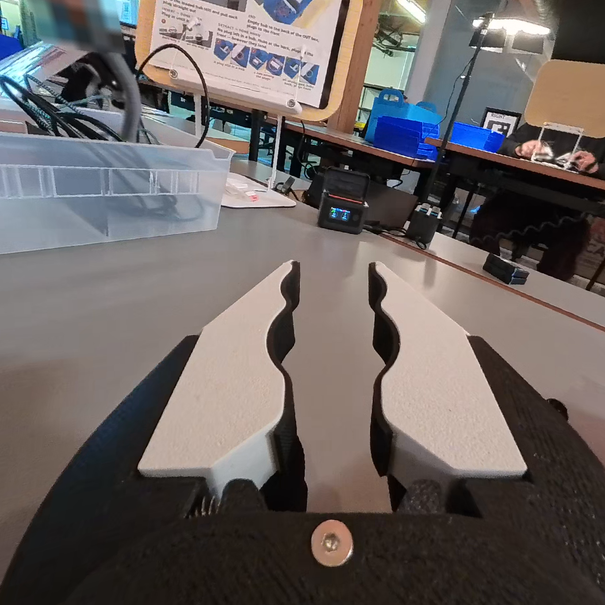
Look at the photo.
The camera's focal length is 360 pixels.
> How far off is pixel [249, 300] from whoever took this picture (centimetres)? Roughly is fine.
11 cm
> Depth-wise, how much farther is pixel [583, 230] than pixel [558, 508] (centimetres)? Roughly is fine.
169 cm
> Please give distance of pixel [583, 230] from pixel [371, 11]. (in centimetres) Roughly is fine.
221 cm
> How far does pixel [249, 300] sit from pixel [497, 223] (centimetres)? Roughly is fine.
216 cm
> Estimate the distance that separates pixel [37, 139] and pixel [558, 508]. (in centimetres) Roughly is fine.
38 cm
